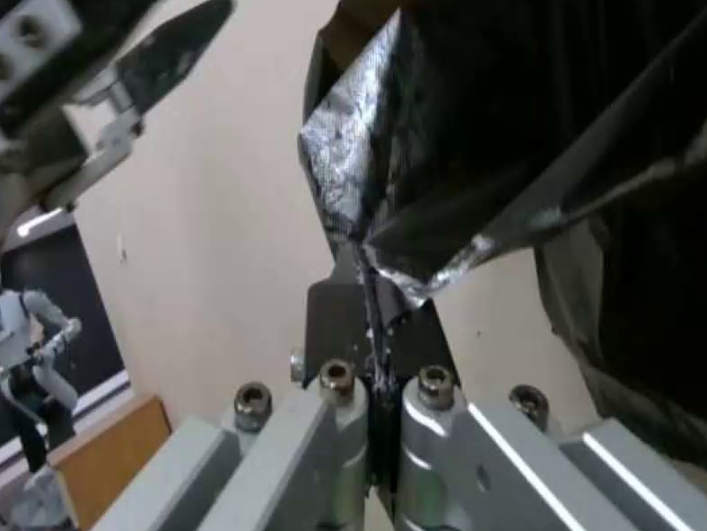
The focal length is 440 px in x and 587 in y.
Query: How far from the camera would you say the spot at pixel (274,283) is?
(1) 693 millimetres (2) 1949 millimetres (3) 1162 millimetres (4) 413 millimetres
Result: 1
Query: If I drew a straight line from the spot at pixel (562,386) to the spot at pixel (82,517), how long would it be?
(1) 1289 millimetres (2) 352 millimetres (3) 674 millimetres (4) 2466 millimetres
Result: 1
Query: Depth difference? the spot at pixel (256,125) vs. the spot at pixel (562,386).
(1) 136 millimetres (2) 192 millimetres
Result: 2
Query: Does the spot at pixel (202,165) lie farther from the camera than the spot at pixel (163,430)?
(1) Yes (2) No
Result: 2
